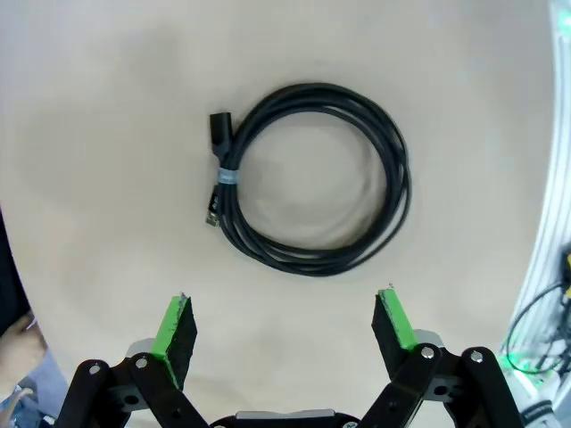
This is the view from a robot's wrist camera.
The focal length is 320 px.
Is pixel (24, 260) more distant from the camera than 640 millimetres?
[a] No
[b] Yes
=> a
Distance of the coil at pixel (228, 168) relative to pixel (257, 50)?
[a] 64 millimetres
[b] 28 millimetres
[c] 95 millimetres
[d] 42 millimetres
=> c
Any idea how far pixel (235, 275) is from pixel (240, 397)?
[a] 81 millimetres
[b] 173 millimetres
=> b
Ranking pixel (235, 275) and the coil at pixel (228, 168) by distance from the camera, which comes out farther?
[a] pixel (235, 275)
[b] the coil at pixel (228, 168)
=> a
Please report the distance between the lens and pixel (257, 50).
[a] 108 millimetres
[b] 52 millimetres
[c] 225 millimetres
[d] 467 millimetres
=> c
